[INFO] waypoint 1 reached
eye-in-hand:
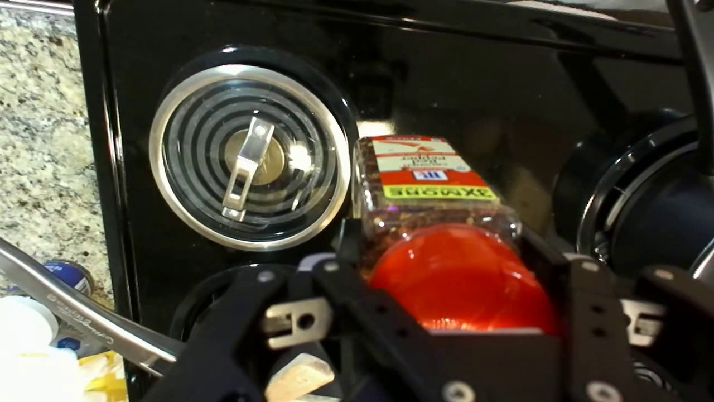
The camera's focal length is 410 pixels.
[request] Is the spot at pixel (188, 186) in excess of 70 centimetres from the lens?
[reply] No.
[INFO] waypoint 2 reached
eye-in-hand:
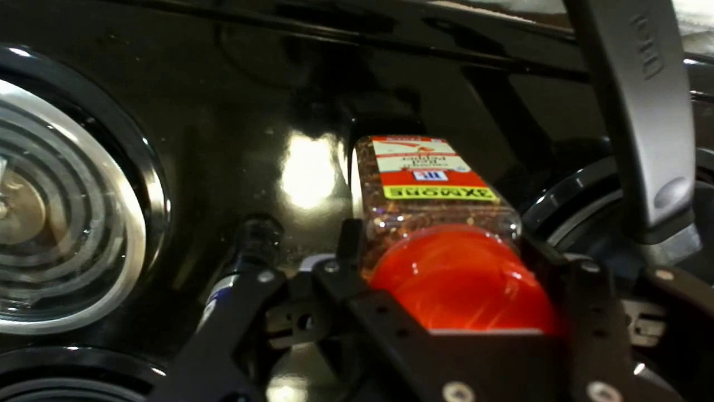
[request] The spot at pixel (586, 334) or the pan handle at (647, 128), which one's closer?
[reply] The spot at pixel (586, 334).
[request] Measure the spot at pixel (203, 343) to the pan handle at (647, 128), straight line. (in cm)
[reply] 18.8 centimetres.
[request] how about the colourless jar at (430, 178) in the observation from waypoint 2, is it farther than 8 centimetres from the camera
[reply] Yes.
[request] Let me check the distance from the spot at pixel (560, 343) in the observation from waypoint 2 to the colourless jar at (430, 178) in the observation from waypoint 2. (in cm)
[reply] 8.9 centimetres.
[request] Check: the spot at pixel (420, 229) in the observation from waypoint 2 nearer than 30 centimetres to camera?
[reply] Yes.
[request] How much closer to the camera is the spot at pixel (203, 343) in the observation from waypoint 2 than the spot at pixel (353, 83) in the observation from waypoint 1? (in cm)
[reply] 26.7 centimetres.
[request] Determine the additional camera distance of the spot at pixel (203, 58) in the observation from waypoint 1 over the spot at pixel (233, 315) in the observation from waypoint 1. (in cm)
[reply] 23.8 centimetres.
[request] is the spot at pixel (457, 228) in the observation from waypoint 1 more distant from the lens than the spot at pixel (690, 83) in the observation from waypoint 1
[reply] No.
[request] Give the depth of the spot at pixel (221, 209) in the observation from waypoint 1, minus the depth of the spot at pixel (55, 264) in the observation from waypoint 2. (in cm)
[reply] 12.1 centimetres.
